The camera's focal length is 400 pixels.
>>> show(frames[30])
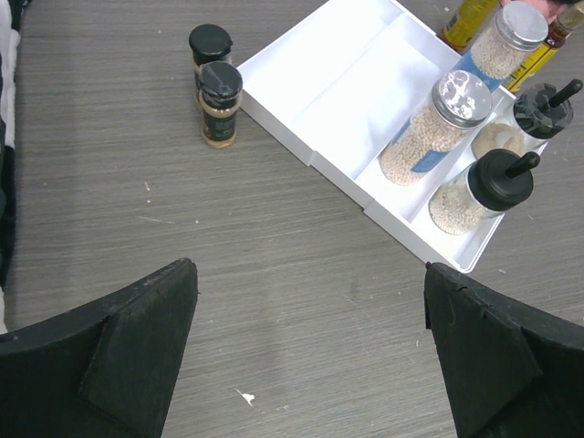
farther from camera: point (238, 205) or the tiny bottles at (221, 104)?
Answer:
point (238, 205)
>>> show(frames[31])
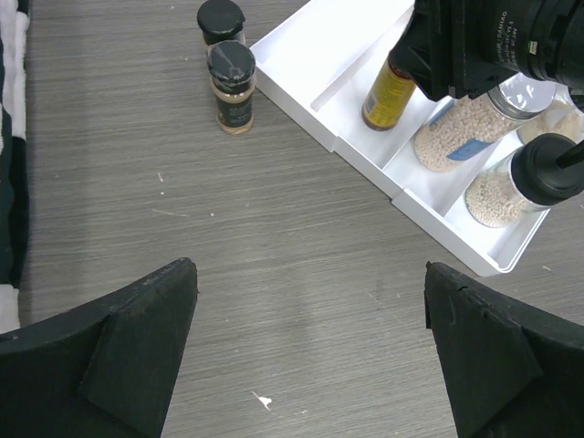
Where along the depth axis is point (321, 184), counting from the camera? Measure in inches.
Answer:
16.9 in
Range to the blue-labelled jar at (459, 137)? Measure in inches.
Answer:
14.3 in
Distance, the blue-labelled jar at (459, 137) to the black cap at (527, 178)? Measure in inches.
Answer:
2.8 in
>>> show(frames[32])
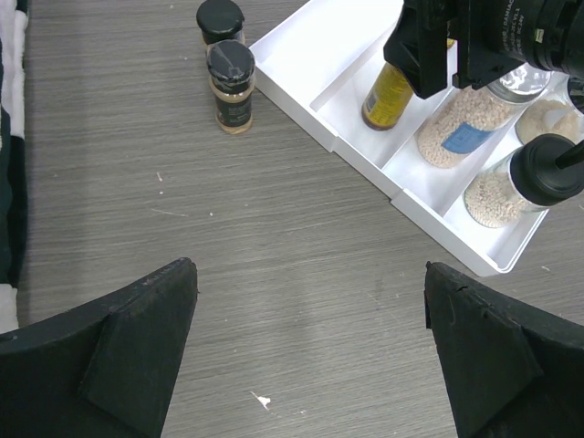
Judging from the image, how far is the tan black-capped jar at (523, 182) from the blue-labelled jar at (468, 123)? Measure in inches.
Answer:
2.9 in
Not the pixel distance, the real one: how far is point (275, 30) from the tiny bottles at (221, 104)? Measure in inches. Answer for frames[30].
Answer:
8.6 in
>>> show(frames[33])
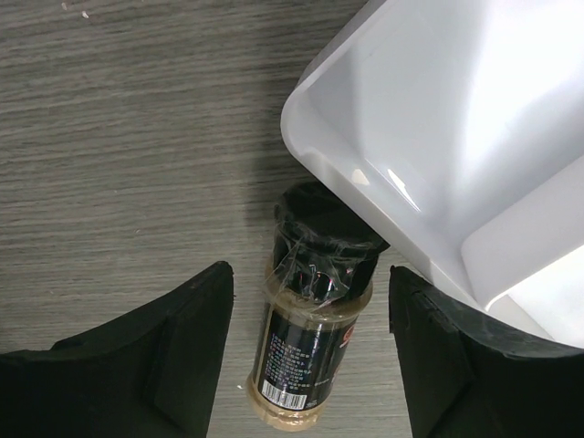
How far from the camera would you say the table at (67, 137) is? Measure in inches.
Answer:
6.1 in
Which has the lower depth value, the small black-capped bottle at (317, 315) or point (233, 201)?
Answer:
the small black-capped bottle at (317, 315)
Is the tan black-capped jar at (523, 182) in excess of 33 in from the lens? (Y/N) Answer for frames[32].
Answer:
N
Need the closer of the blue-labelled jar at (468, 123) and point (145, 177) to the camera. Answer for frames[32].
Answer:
the blue-labelled jar at (468, 123)
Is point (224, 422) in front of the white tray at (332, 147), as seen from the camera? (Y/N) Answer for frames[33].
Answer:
N
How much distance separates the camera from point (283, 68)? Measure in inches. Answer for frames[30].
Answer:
20.3 in
